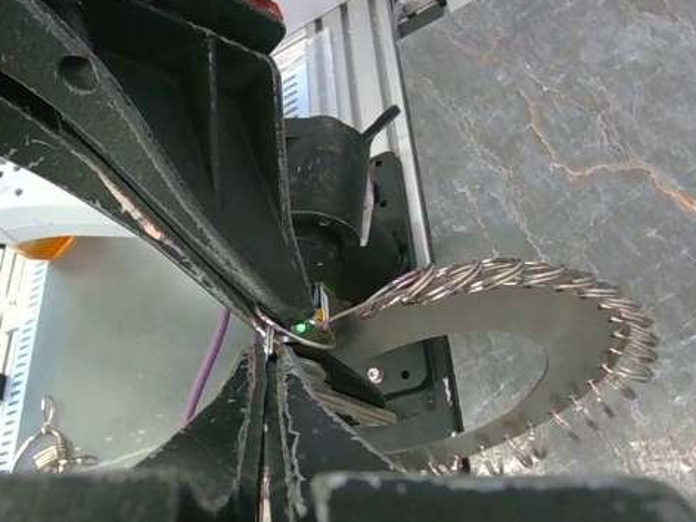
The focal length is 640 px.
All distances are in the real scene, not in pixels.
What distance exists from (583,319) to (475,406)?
23.2 cm

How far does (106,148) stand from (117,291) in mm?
525

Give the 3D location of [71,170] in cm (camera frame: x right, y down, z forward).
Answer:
(-6.9, -2.3, 15.4)

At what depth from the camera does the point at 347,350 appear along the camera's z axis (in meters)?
0.18

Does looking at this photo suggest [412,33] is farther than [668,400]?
Yes

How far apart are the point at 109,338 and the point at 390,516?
0.63 metres

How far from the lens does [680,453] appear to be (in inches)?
13.34

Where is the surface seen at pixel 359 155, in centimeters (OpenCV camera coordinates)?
(0.5, -6.2, 38.4)

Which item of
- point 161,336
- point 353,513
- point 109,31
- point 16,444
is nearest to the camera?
point 353,513

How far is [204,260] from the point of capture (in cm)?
15.8

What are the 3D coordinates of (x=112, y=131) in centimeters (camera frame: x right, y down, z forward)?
(-5.6, -3.0, 14.6)

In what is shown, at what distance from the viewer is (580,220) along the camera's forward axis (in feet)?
1.39

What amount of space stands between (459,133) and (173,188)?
0.38 m

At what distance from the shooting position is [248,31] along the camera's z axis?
0.18m

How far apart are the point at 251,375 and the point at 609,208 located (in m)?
0.35

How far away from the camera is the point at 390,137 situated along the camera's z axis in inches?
20.97

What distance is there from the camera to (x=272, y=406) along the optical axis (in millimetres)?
106

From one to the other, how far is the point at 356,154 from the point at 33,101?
0.25 m

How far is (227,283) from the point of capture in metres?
0.16

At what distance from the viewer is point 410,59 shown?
22.34 inches

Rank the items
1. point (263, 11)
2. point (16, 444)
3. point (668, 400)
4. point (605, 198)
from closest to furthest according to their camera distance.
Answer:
point (263, 11) < point (668, 400) < point (605, 198) < point (16, 444)

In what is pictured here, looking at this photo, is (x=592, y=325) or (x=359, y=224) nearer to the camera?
(x=592, y=325)
